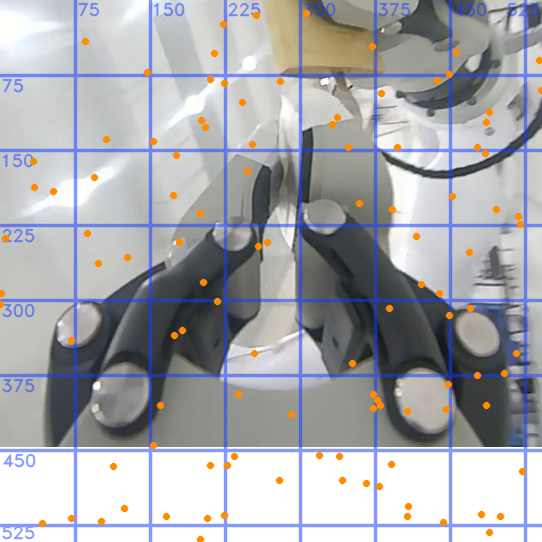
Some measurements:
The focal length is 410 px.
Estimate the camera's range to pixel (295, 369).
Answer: Judging by eye, pixel (295, 369) is 0.55 meters from the camera.
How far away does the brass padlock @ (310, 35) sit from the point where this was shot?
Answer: The brass padlock @ (310, 35) sits 0.13 meters from the camera.
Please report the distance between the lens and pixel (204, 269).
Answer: The camera's distance to pixel (204, 269) comes out to 0.08 meters.
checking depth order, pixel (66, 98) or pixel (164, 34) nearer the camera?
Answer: Of pixel (66, 98) and pixel (164, 34), the one in front from the camera's view is pixel (66, 98).
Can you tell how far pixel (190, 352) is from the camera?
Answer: The distance between the lens and pixel (190, 352) is 0.08 meters.
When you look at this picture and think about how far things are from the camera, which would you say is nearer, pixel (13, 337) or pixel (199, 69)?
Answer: Depth-wise, of pixel (13, 337) and pixel (199, 69), the nearer is pixel (13, 337).
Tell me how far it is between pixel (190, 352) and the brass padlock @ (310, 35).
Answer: Between pixel (190, 352) and the brass padlock @ (310, 35), the distance is 0.10 meters.
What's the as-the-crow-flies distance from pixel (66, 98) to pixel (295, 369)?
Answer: From pixel (66, 98) to pixel (295, 369) it is 3.71 meters.
